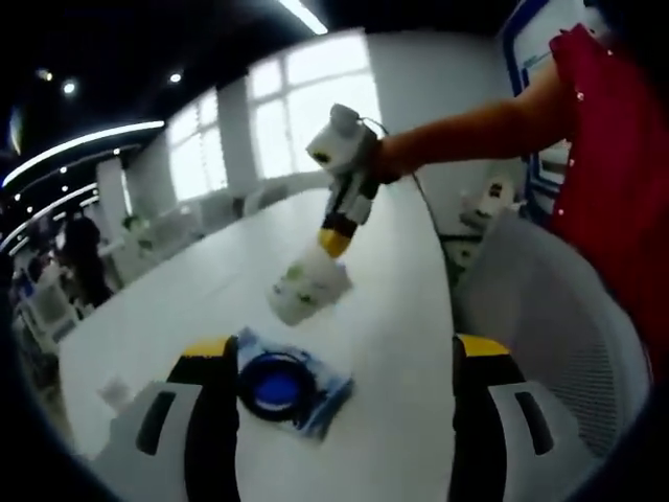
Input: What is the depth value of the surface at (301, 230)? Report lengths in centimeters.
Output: 94.5
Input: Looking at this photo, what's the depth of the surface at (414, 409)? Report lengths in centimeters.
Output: 20.8
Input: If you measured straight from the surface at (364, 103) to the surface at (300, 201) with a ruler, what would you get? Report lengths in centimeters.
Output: 148.7
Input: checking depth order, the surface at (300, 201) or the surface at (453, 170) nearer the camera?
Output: surface at (300, 201)
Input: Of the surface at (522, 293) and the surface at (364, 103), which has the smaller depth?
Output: surface at (522, 293)
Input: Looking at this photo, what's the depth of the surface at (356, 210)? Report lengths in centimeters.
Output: 26.2
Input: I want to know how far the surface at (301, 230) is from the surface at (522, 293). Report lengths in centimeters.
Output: 84.9
